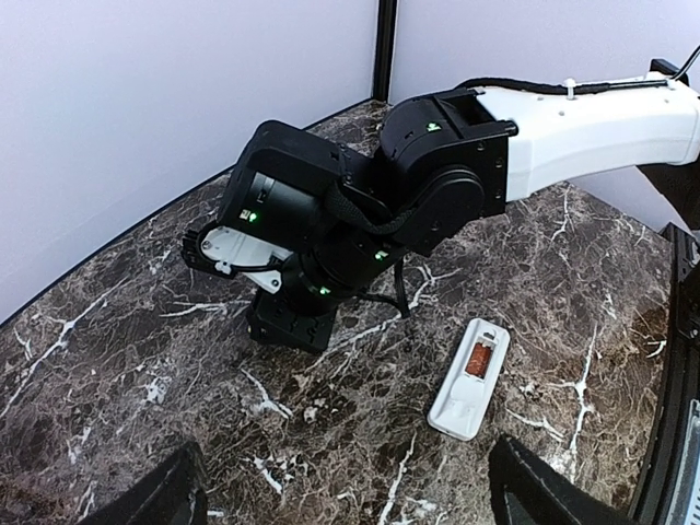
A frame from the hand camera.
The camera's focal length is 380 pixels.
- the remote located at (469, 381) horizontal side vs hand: Right
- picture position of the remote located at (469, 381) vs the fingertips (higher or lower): Higher
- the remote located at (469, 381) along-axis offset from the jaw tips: 0.19 m
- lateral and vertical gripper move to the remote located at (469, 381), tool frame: Right by 0.12 m, down by 0.15 m
